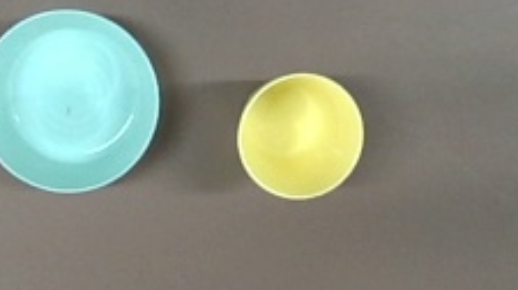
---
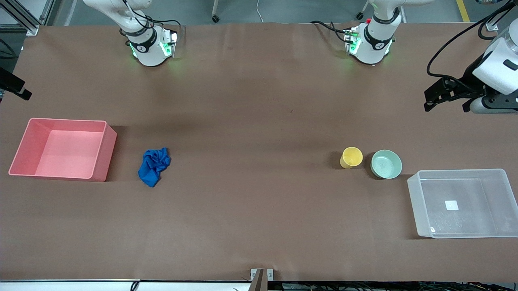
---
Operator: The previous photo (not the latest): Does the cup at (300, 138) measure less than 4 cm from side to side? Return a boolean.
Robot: false
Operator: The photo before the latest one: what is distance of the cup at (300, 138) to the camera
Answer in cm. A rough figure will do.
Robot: 61 cm
